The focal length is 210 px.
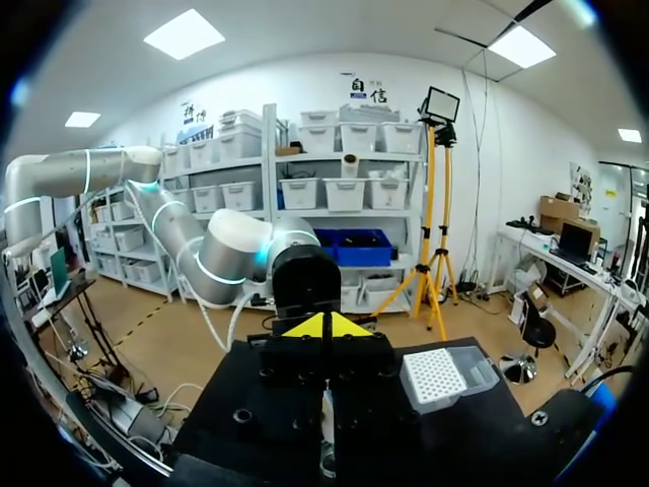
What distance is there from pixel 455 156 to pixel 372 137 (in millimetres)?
1082

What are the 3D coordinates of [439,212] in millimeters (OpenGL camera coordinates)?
(1115, 245, -1949)

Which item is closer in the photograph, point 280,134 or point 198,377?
point 198,377

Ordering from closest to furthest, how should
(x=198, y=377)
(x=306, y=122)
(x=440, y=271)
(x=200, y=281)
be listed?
(x=200, y=281), (x=198, y=377), (x=306, y=122), (x=440, y=271)

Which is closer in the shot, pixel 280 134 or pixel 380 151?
pixel 380 151

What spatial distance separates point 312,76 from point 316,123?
81.1 cm

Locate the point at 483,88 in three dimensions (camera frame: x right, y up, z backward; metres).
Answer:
(1.827, 1.753, -1.564)

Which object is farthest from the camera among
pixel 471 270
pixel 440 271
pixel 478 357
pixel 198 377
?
pixel 471 270

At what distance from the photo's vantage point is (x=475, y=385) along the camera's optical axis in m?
0.28

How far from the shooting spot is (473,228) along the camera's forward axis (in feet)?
6.53

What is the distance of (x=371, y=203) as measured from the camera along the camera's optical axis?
5.082ft

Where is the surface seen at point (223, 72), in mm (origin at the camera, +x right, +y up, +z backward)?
(-1246, 1943, -1743)

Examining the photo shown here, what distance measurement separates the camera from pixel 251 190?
1592mm

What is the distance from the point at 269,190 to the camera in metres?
1.54

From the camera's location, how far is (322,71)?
1715 mm

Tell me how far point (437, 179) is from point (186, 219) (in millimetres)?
2097

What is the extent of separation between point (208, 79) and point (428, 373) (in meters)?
3.10

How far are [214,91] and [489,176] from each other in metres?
3.30

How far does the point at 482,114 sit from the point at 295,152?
213.8cm

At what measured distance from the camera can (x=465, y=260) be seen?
6.826ft

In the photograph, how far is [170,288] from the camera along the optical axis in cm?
192.5

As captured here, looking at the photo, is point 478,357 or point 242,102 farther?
point 242,102

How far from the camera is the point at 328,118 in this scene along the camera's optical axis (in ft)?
4.80
